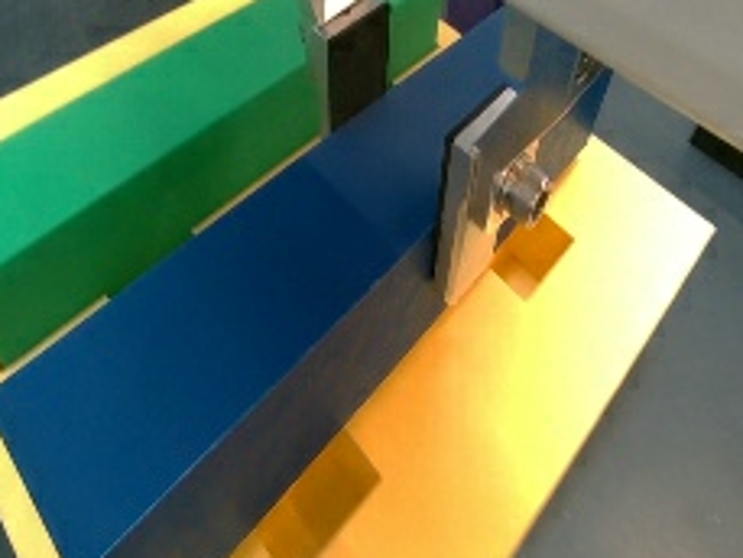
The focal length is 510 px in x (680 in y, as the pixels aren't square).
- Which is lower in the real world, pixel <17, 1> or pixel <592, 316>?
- Pixel <17, 1>.
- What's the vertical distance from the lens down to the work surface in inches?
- Approximately 7.3 inches.
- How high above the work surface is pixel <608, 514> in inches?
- Approximately 0.0 inches.
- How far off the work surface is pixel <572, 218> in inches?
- Approximately 2.0 inches.
